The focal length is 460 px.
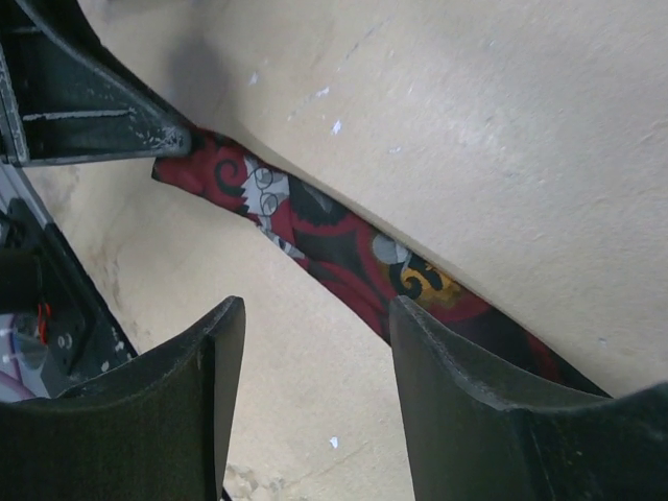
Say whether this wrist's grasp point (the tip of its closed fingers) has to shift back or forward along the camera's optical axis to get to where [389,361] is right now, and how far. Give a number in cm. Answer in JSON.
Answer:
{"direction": "forward", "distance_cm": 6.9}

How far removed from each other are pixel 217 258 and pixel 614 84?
0.739ft

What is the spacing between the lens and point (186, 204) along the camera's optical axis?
1.014 feet

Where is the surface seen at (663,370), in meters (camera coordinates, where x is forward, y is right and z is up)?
(0.156, 0.113, -0.041)

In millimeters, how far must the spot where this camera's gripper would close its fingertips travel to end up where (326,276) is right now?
82

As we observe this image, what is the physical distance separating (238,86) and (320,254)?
125 millimetres

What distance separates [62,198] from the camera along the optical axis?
1.377 ft

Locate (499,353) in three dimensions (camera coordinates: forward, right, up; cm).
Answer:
(18.1, 6.6, -4.1)

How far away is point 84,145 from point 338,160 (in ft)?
0.44

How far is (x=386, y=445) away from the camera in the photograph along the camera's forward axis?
220mm

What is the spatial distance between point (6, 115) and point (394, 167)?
18.8 centimetres

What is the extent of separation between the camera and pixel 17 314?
0.41 meters

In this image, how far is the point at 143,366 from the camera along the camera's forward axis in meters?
0.09

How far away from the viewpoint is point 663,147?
0.16m

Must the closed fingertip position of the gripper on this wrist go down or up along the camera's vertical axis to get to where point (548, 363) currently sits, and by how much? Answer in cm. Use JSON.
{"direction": "down", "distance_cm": 2.5}

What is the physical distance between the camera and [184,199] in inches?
12.20

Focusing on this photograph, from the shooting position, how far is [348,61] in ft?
0.76

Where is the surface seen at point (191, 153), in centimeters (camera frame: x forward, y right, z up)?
(26.1, -8.3, 5.6)

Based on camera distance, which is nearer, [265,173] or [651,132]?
[651,132]

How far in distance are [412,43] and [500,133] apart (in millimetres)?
61

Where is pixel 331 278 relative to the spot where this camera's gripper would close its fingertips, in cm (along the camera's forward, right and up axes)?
(8.0, 0.4, 0.4)

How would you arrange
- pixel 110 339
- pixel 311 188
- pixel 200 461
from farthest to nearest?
pixel 110 339, pixel 311 188, pixel 200 461

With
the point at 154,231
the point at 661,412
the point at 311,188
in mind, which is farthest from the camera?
the point at 154,231

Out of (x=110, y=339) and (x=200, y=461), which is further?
(x=110, y=339)

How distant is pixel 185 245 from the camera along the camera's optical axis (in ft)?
1.02

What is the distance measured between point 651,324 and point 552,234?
0.04 m

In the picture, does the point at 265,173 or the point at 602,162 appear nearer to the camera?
the point at 602,162
